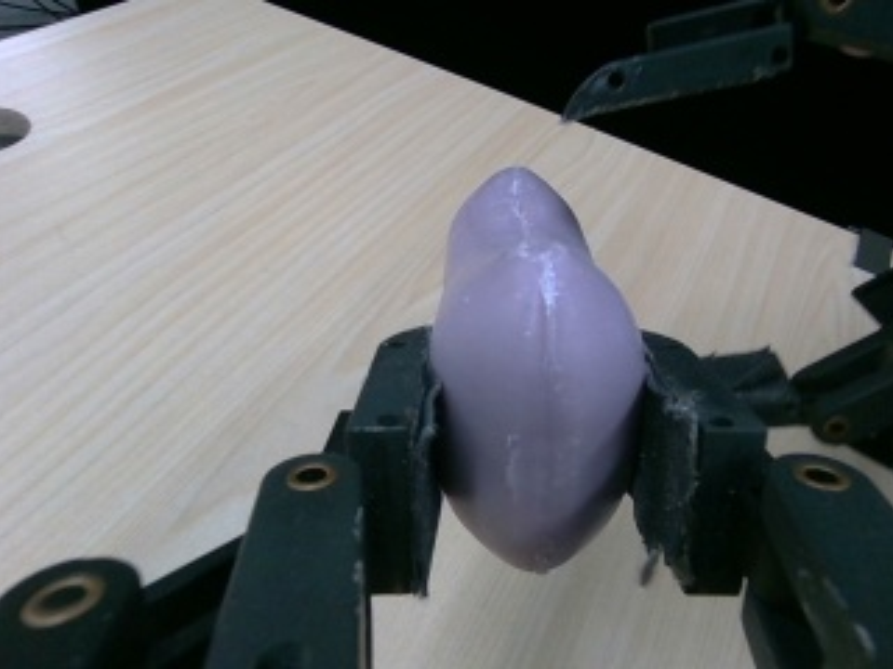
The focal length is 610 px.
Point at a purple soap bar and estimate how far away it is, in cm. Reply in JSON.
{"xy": [534, 372], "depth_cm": 7.9}
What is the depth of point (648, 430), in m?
0.087
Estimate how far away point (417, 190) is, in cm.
36.9
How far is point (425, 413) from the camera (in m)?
0.083
